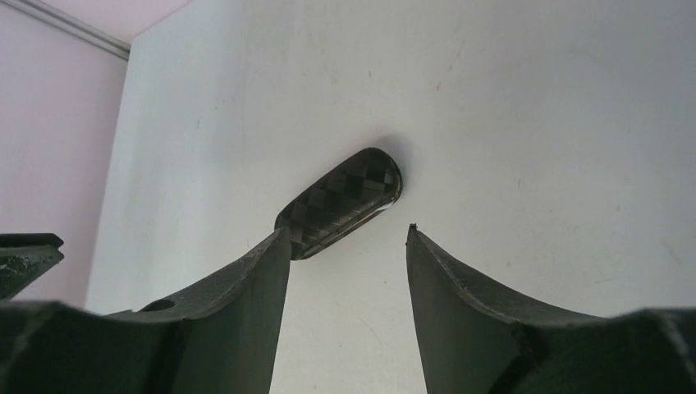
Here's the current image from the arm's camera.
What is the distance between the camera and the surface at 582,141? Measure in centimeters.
It's roughly 27.1 centimeters from the lens.
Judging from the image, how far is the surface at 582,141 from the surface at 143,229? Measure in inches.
~26.2 inches
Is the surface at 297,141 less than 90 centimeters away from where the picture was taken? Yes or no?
yes
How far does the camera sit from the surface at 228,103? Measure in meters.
That's 0.550 meters.
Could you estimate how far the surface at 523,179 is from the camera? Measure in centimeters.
Depth: 29.1 centimeters.
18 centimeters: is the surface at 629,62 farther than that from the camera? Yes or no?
yes
